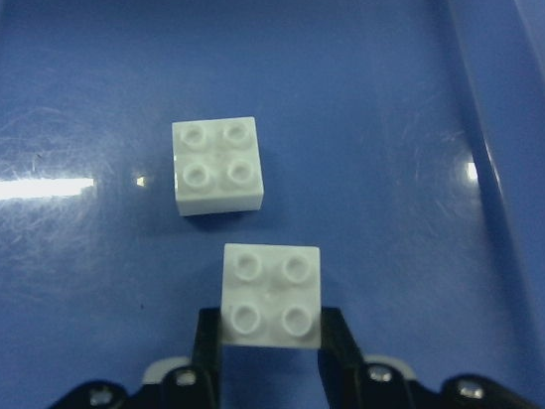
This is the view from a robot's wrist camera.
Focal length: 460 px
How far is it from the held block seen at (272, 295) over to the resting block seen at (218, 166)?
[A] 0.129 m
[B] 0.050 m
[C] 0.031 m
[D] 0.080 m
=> [B]
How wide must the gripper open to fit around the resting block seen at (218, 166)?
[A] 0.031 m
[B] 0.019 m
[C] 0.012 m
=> [A]
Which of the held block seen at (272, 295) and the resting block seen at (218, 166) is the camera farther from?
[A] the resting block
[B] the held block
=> [A]
